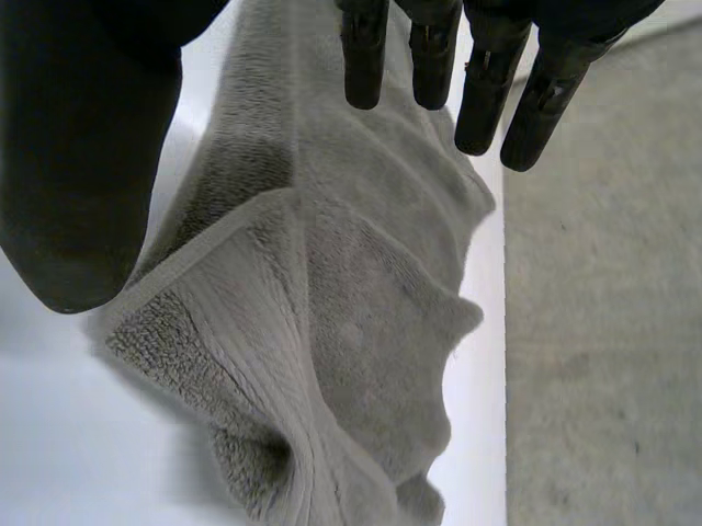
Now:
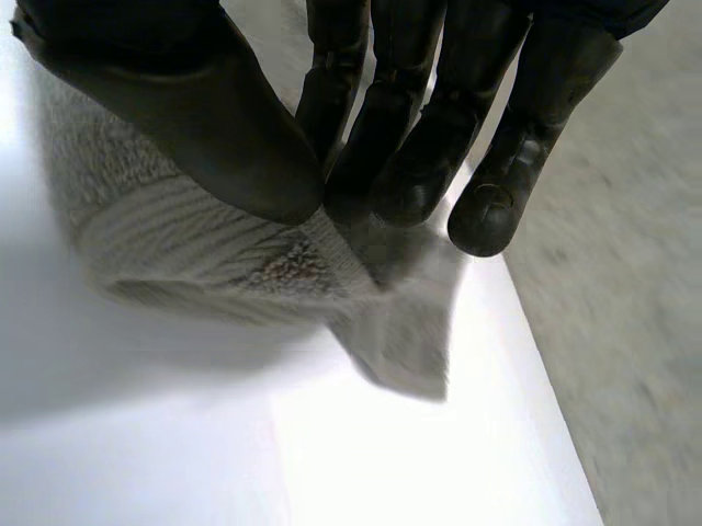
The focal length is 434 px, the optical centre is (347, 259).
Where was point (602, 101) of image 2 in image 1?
[657, 363]
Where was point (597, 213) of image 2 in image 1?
[616, 474]
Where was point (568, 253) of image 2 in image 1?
[573, 501]
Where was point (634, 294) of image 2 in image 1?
out of view
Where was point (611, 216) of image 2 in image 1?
[630, 486]
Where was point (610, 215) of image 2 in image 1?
[629, 484]
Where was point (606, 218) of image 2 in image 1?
[624, 485]
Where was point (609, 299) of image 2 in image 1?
out of view
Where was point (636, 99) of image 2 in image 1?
[692, 378]
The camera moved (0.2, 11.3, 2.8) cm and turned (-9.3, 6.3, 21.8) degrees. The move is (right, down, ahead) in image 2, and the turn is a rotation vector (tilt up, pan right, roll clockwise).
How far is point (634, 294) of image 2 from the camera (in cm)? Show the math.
In image 1: out of view, so can't triangulate
Estimated depth ≈ 56.5 cm
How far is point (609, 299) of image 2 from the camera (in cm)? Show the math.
In image 1: out of view, so can't triangulate
Estimated depth ≈ 58.1 cm
